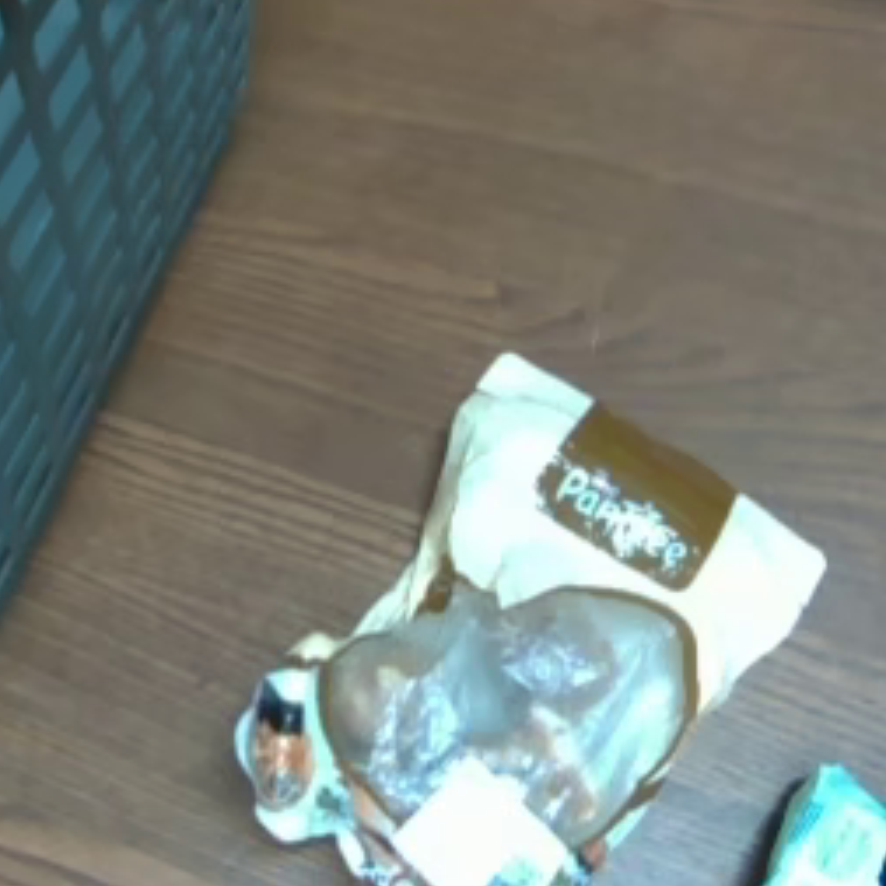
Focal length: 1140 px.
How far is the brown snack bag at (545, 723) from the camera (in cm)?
41.4
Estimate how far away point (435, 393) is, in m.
0.497
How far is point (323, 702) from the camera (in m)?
0.396
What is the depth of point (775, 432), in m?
0.487
